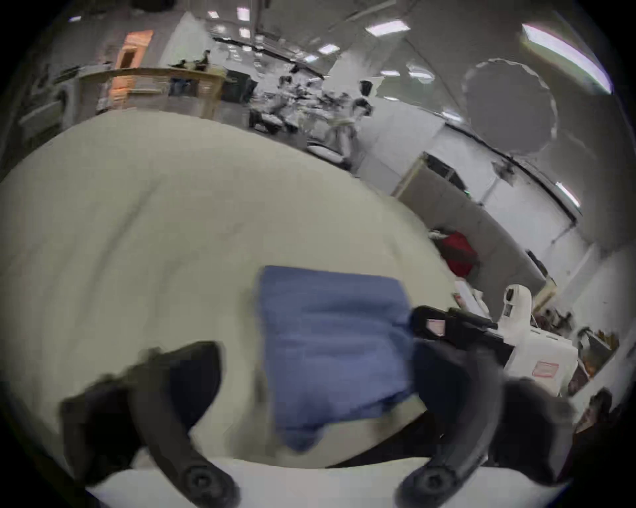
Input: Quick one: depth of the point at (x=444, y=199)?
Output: 97.3 cm
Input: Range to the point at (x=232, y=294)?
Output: 18.9 cm
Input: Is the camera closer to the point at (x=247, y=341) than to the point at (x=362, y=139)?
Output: yes
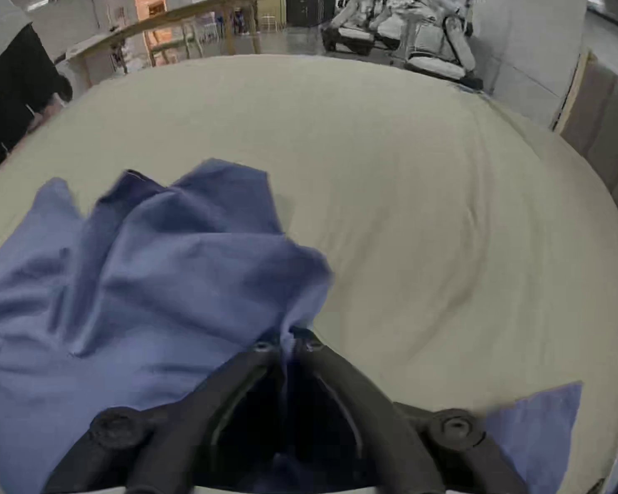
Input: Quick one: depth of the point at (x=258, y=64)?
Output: 44.5 cm
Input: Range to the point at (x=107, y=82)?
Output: 58.2 cm
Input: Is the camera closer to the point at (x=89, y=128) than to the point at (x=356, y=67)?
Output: yes
